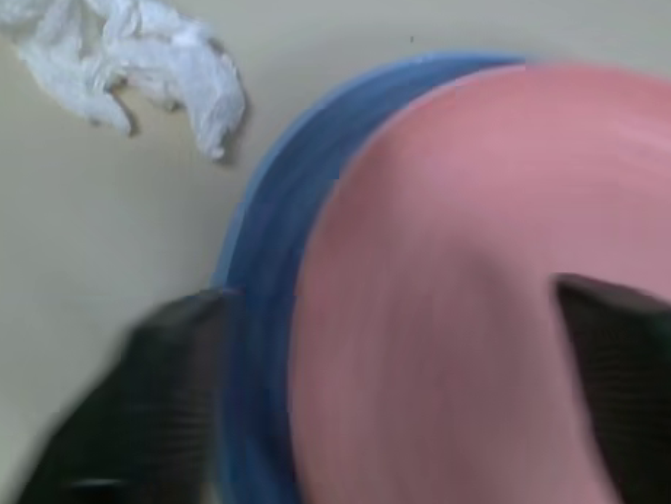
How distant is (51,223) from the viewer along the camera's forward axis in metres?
0.131

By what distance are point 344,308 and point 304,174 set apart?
34 millimetres

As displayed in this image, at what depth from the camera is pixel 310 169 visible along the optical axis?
0.449 ft

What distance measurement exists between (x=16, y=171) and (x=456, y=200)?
108 millimetres

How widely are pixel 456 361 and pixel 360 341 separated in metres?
0.024

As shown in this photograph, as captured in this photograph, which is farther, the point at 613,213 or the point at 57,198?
the point at 613,213

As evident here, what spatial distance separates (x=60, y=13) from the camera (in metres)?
0.141

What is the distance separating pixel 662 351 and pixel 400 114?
0.296 ft

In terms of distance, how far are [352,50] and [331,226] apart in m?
0.087

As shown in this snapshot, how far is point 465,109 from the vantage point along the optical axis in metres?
0.153

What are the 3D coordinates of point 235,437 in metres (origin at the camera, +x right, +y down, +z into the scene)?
(-0.018, 0.033, 0.101)

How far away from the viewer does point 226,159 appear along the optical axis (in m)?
0.153

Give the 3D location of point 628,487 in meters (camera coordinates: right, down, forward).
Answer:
(0.041, 0.033, 0.078)

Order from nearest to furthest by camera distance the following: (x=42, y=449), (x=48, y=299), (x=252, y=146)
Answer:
1. (x=42, y=449)
2. (x=48, y=299)
3. (x=252, y=146)

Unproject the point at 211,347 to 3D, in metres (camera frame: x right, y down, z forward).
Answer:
(-0.019, 0.014, 0.086)

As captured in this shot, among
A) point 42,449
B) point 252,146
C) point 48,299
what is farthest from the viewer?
point 252,146

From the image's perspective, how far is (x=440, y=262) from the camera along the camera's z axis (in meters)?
0.141

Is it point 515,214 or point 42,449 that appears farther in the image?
point 515,214

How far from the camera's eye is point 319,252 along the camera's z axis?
0.402 ft

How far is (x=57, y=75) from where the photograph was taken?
14.5 cm

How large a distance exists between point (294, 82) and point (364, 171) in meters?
0.052

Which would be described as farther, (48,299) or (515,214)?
(515,214)

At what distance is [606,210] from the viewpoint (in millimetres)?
174
